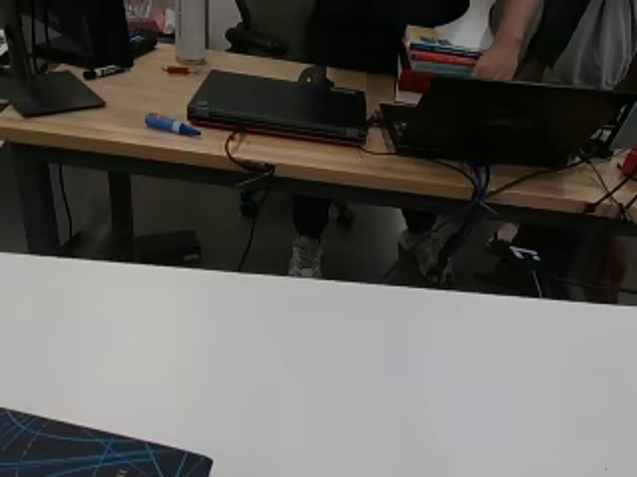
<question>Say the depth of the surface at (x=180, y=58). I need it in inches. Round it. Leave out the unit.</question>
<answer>58</answer>
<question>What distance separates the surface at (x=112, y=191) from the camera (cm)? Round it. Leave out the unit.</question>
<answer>178</answer>
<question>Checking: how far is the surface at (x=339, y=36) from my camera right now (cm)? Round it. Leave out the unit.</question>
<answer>158</answer>
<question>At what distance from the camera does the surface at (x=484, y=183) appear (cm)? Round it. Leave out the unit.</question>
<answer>115</answer>
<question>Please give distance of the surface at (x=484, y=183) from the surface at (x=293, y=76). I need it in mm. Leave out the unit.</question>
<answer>604</answer>
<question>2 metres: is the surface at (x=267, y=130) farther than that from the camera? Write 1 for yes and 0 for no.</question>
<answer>0</answer>
